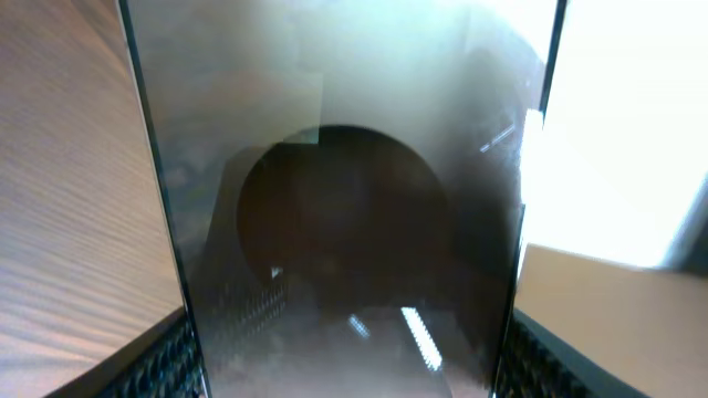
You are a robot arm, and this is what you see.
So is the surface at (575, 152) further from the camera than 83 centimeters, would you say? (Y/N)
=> N
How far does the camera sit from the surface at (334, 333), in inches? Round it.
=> It's roughly 4 inches from the lens.
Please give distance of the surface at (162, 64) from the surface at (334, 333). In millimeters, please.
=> 72 millimeters
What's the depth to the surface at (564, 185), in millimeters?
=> Around 694 millimeters.
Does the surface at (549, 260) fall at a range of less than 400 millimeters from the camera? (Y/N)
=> N
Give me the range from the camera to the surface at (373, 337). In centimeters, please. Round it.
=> It's roughly 9 centimeters from the lens.
